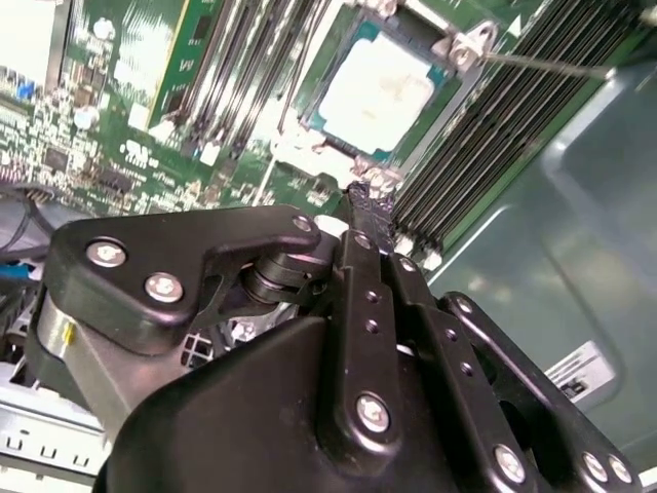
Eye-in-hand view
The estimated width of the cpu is 4.3 cm.
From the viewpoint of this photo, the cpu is 18.7 cm away.
